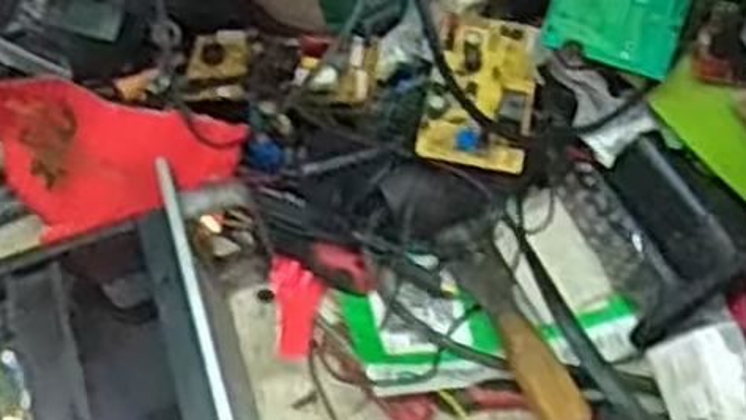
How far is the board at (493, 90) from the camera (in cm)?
67.8
